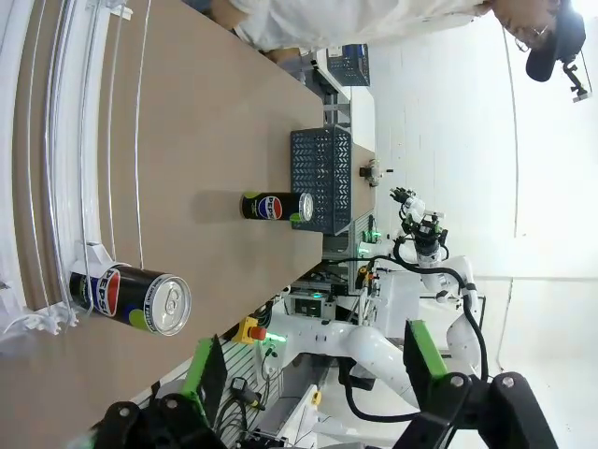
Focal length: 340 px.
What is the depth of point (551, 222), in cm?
377.5
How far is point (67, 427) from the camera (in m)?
0.290
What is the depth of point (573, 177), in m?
3.585
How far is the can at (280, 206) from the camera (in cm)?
70.4
